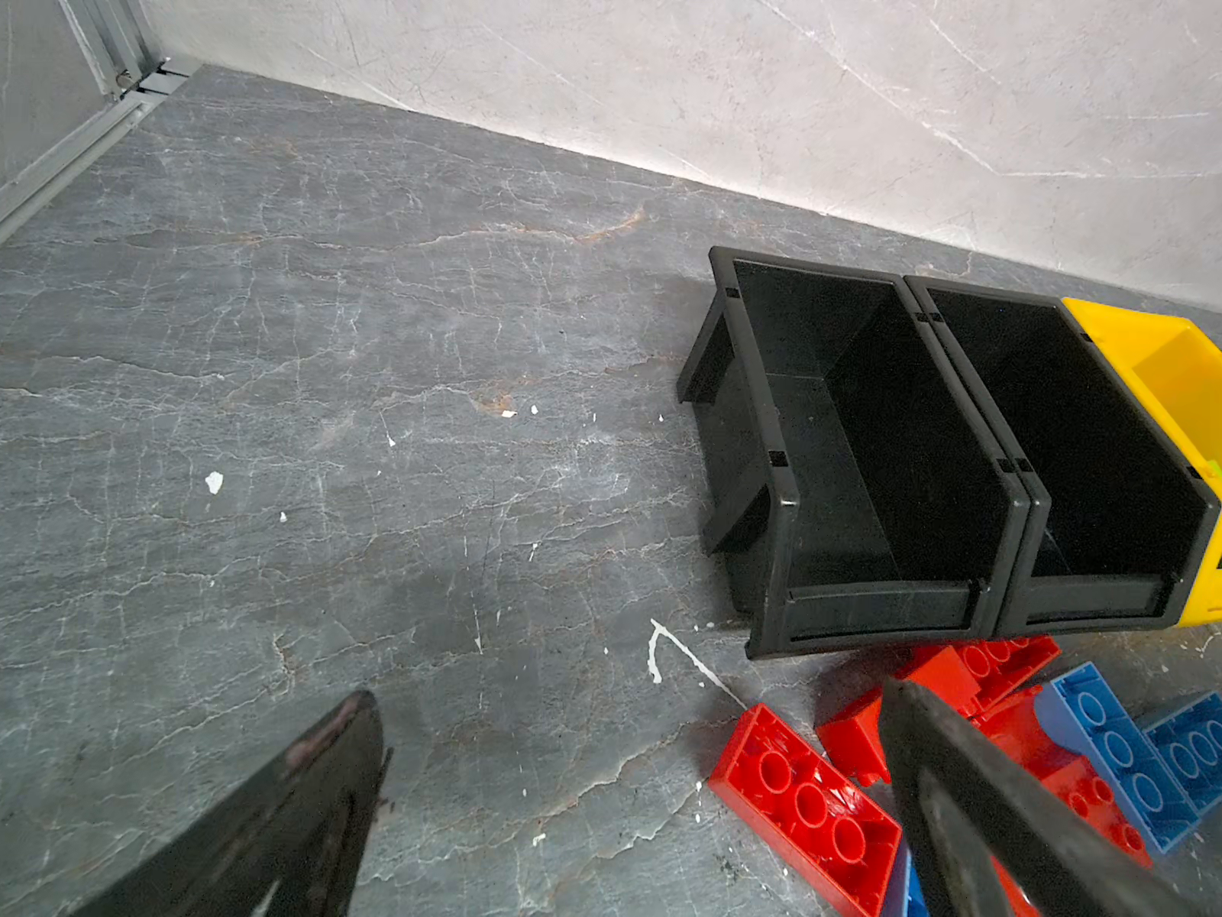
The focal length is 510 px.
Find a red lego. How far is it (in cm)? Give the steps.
Location: (774, 781)
Edge pixels: (776, 852), (844, 778)
Span in the image = sqrt((844 - 776)**2 + (852 - 778)**2) = 100 px
Actual span ~ 3.6 cm
Distance = focal length * actual span / span in the image = 510 * 3.6 / 100 = 18.4 cm
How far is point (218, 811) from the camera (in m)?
0.066
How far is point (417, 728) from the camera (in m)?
0.193
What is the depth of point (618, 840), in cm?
18.8
